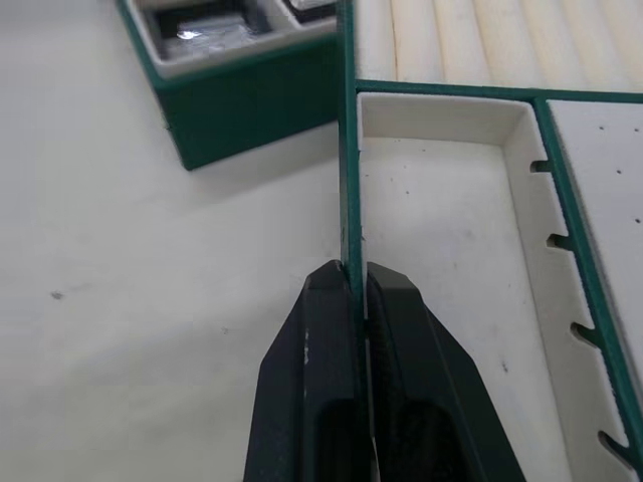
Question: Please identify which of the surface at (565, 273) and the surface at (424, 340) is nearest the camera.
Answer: The surface at (424, 340).

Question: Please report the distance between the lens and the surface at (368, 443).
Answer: Approximately 0.070 metres.

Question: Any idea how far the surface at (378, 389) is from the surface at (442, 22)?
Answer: Approximately 0.122 metres.

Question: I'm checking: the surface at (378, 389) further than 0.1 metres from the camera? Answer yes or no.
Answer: No.

